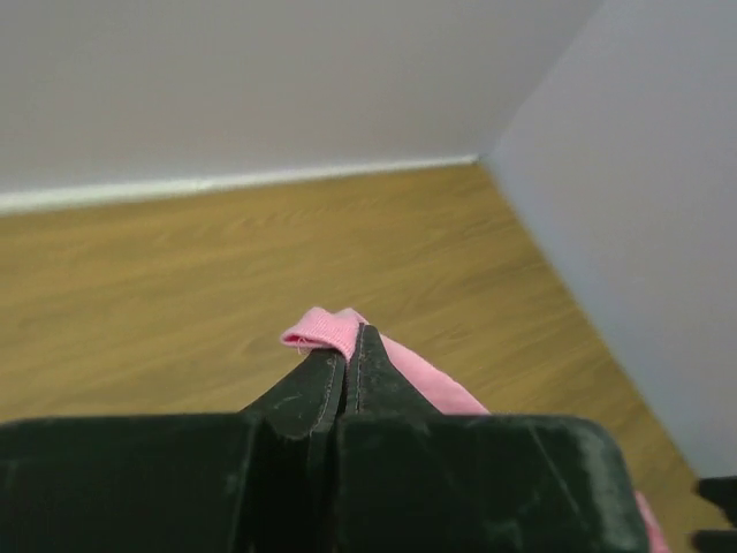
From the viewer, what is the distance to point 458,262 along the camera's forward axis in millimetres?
712

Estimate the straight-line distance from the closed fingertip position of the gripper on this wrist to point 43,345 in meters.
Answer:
0.425

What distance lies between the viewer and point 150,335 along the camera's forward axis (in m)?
0.475

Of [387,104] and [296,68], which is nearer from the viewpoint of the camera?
[296,68]

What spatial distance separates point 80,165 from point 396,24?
413 millimetres

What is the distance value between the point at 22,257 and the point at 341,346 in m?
0.505

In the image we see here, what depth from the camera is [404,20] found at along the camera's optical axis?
554 mm

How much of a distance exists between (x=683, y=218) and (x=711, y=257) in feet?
0.219

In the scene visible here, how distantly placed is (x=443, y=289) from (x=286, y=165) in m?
0.301

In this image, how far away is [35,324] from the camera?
439 mm

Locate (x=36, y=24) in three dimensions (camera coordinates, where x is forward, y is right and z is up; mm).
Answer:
(384, -288, 222)

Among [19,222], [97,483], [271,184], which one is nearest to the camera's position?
[97,483]

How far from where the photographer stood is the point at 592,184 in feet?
2.470

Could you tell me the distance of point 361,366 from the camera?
0.102m

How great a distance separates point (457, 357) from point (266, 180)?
370mm

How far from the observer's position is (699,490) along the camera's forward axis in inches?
14.63

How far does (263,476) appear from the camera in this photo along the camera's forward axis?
1.65 inches

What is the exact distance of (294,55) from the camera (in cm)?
52.5

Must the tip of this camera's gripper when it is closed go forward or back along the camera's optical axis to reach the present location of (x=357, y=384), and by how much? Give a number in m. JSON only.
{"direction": "back", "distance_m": 0.058}

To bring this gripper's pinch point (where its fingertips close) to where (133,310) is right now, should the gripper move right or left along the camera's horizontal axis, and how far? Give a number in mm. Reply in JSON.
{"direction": "left", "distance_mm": 251}

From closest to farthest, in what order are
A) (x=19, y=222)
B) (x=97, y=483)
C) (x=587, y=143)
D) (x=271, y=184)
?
(x=97, y=483)
(x=19, y=222)
(x=271, y=184)
(x=587, y=143)

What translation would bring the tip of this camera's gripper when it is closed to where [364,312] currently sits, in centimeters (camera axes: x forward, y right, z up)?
(44.3, -0.4, -2.3)

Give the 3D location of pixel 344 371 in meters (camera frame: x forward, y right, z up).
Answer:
(0.102, -0.006, -0.020)

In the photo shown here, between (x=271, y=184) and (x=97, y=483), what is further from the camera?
(x=271, y=184)

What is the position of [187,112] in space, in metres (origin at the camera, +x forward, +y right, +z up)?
(0.523, -0.216, 0.199)

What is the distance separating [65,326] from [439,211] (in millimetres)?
552
